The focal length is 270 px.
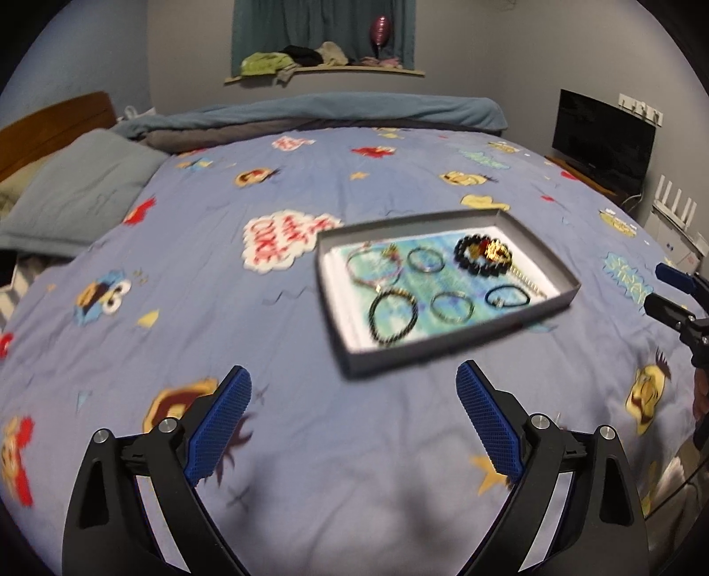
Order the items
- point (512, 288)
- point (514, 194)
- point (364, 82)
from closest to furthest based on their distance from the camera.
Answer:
point (512, 288), point (514, 194), point (364, 82)

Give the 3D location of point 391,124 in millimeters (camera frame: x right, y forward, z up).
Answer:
(158, 994, 717)

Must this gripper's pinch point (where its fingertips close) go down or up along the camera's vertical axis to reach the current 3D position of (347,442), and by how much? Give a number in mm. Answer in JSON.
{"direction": "down", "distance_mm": 77}

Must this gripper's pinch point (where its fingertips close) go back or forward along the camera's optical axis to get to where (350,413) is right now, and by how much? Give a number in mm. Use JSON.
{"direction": "forward", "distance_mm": 72}

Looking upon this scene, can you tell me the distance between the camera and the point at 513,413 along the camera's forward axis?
72 millimetres

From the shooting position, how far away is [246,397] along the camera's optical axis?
10.3 cm

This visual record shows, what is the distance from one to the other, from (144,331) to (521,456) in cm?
35.2

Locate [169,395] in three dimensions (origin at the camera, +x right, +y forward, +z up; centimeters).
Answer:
(-17.3, 19.9, -9.6)

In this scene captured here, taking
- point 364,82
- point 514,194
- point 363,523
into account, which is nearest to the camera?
point 363,523

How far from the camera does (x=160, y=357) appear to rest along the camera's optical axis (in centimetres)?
22.9

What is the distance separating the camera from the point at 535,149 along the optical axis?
4.769ft

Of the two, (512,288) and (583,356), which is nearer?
(583,356)

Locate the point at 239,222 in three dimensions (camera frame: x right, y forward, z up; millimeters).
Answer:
(-194, 419, 118)

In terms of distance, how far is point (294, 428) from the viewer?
7.43 inches

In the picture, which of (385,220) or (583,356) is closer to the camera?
(583,356)

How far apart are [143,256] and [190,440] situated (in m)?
0.424

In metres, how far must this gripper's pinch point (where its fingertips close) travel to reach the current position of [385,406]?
0.099

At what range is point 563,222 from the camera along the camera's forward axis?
0.429 m

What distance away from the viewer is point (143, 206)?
18.74 inches

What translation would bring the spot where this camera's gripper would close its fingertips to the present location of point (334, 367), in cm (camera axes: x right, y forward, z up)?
(-1.7, 10.6, -3.2)

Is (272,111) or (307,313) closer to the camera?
(307,313)

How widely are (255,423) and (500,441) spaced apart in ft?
0.594

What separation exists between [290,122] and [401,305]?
982 mm

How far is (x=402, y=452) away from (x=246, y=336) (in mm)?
182

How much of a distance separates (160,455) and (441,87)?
268.7 cm

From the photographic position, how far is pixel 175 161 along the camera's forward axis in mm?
734

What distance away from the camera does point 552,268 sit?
0.297 m
